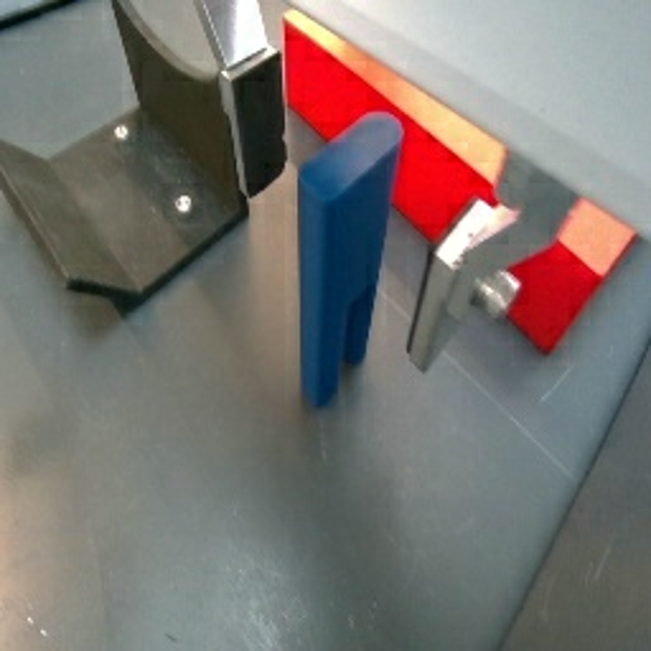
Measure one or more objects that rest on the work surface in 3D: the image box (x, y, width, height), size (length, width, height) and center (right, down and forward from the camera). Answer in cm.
- blue plastic block: [298, 112, 104, 295], [3.9, 1.5, 10.0], [0.7, -1.0, 16.3] cm

